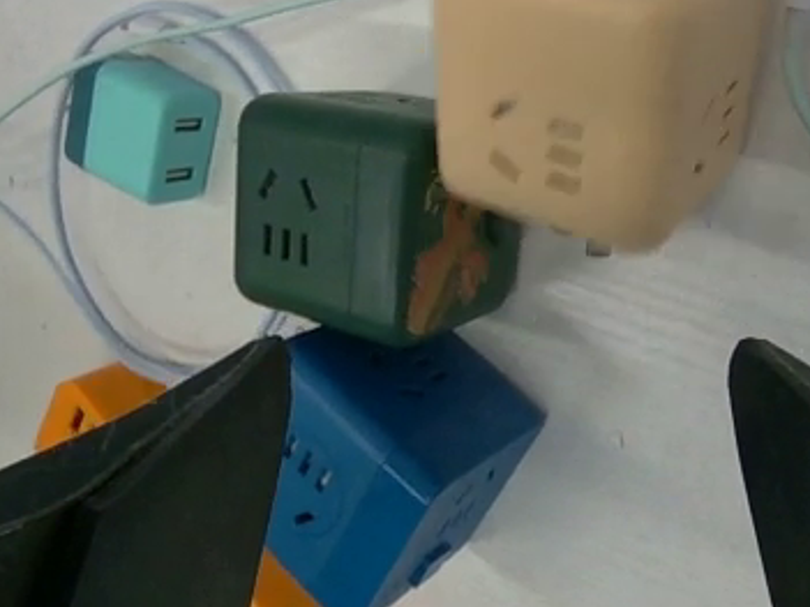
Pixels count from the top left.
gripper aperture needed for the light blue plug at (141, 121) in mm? 49
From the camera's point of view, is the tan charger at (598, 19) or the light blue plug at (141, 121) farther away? light blue plug
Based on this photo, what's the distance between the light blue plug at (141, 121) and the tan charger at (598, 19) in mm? 188
